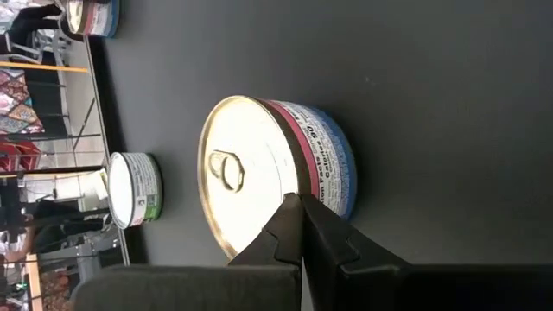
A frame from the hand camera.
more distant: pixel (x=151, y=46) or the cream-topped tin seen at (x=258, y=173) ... pixel (x=151, y=46)
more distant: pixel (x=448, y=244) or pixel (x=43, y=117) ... pixel (x=43, y=117)
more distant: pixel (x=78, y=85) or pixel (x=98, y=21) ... pixel (x=78, y=85)
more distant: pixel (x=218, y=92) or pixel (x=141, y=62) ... pixel (x=141, y=62)
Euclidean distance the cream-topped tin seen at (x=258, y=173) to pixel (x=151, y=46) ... 26.8 cm
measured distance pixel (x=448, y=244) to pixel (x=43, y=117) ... 425.7 cm
